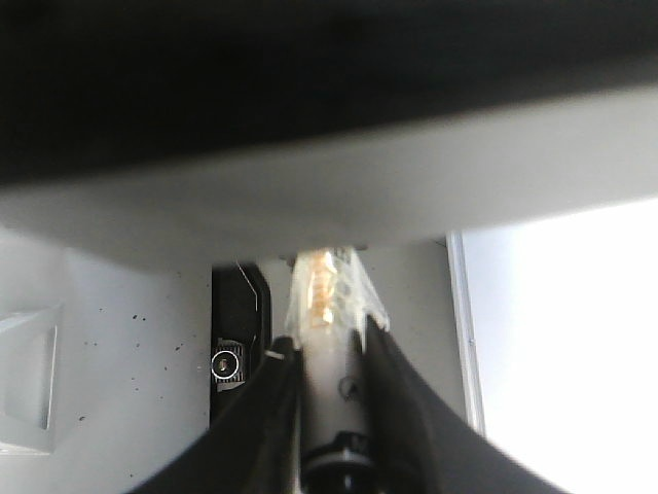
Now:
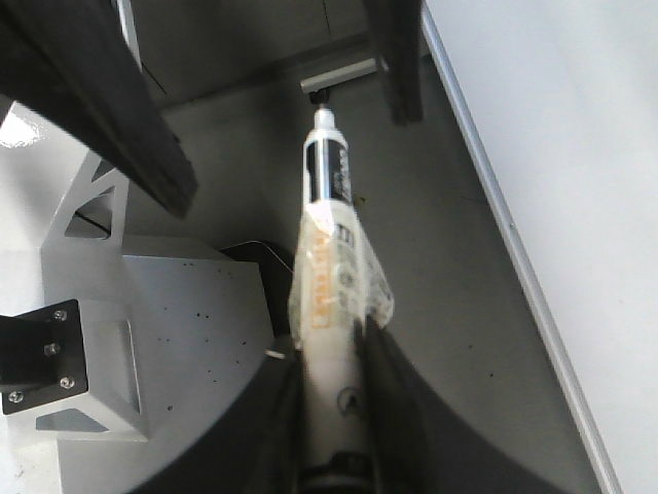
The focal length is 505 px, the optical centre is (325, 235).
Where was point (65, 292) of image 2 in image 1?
out of view
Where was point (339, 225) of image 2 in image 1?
moved
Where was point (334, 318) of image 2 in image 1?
moved
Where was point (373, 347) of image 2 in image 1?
on the gripper
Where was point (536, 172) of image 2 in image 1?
[508, 305]
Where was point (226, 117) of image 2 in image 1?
hidden
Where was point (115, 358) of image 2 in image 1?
[33, 365]
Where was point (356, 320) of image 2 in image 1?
moved
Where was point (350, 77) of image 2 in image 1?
hidden
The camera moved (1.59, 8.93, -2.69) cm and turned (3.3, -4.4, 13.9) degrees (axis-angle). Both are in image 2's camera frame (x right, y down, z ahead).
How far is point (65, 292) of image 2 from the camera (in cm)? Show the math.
Match in image 1: out of view, so can't triangulate
Depth ≈ 51.4 cm
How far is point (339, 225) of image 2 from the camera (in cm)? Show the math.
Match in image 1: it moved, so can't triangulate
Depth ≈ 13.6 cm
